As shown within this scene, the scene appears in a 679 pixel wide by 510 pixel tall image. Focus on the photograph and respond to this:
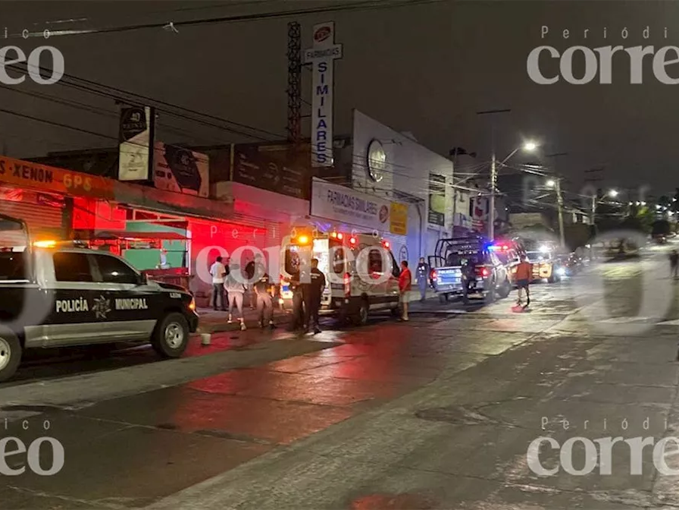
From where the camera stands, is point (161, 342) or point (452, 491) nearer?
point (452, 491)

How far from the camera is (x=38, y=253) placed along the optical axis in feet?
32.9

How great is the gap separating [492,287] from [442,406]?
16.6 meters

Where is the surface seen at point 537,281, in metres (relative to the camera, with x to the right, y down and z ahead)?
(9.77, 1.29, 34.34)

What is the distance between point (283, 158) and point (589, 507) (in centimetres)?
2970

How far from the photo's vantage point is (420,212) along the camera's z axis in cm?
3893

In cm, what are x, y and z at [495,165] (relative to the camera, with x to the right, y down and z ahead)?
(774, -446, 3430)

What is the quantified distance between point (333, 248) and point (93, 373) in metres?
8.08

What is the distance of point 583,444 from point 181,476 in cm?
382

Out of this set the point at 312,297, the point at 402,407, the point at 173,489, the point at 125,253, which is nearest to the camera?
the point at 173,489

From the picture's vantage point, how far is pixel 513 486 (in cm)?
547

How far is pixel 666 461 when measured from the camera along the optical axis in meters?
6.18

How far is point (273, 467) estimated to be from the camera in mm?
5799

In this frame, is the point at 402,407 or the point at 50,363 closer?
the point at 402,407

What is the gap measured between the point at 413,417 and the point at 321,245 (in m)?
9.86

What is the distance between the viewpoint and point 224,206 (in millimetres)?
21874

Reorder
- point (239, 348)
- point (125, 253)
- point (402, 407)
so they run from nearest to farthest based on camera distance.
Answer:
point (402, 407) < point (239, 348) < point (125, 253)

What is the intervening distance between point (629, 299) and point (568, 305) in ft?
8.94

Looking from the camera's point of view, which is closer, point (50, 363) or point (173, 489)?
point (173, 489)

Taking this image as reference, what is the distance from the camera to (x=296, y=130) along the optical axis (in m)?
27.7

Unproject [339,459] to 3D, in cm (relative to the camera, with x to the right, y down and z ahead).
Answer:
(0, 182, 605)

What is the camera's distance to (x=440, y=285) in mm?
24696

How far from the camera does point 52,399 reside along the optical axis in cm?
830
